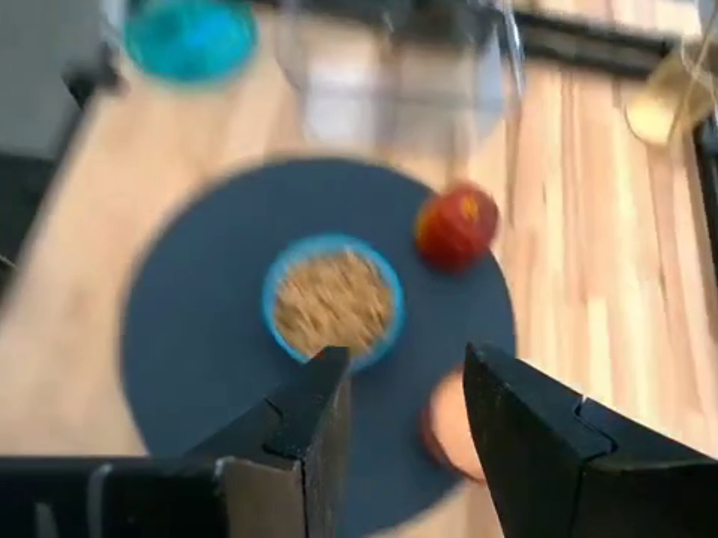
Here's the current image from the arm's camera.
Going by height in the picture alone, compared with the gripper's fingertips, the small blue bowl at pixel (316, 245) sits higher.
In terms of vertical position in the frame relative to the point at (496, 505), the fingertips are further up.
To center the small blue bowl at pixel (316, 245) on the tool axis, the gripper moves 0.057 m left and 0.078 m down.
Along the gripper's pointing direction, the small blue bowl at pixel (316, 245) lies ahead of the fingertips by 0.328 m.
